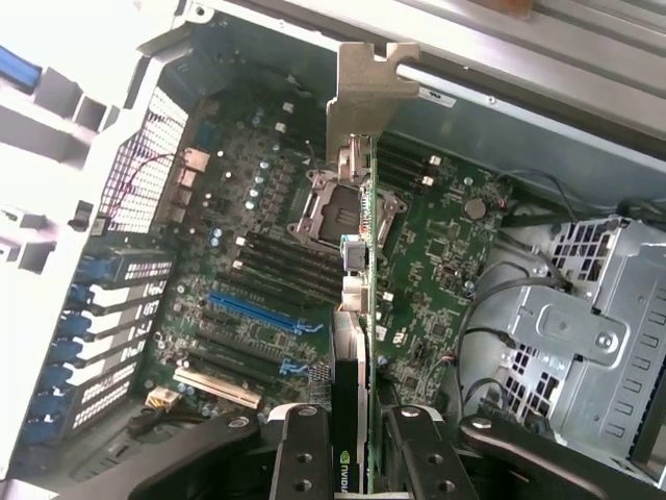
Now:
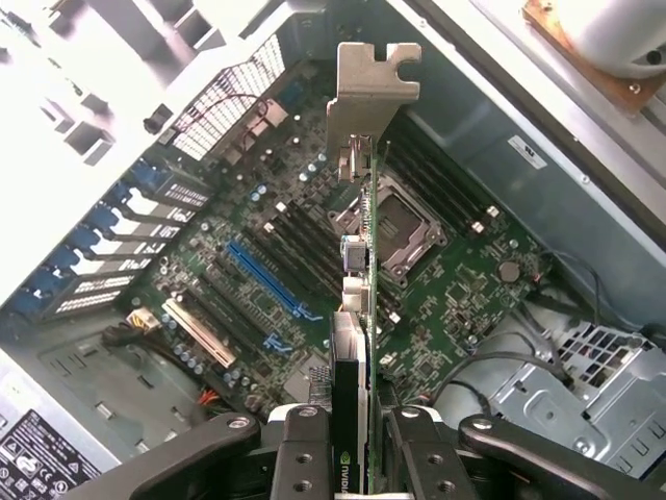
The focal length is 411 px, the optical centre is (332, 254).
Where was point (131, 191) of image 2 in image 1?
[91, 289]
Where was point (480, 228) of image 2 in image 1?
[430, 181]
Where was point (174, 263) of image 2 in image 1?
[168, 334]
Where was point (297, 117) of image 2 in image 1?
[220, 153]
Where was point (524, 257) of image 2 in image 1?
[484, 189]
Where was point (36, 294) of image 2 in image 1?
[47, 419]
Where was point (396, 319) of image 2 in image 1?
[390, 297]
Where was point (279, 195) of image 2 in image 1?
[235, 230]
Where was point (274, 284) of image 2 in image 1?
[266, 314]
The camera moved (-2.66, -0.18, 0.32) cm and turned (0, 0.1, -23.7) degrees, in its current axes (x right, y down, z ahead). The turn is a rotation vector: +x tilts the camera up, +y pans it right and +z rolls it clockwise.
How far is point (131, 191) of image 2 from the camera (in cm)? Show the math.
Match in image 1: (91, 289)
Lens distortion: small
Without the rotation = (91, 289) rotated by (0, -0.1, 23.7) degrees = (96, 189)
Disparity in x = 96 - 131 = -35 px
Pixels from centre = 96 - 332 = -236 px
Depth = (focal length · move right - pixels from centre · move ahead) / disparity = (411 · (-2.66) - (-236) · 0.32) / (-35) = (-1093.26 - (-75.52)) / (-35) = -1017.74 / (-35) = 29.1 cm
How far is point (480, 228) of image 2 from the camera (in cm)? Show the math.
Match in image 1: (430, 181)
Lens distortion: small
Without the rotation = (430, 181) rotated by (0, -0.1, 23.7) degrees = (450, 226)
Disparity in x = 450 - 480 = -30 px
Pixels from centre = 450 - 332 = 118 px
Depth = (focal length · move right - pixels from centre · move ahead) / disparity = (411 · (-2.66) - 118 · 0.32) / (-30) = (-1093.26 - 37.76) / (-30) = -1131.02 / (-30) = 37.7 cm
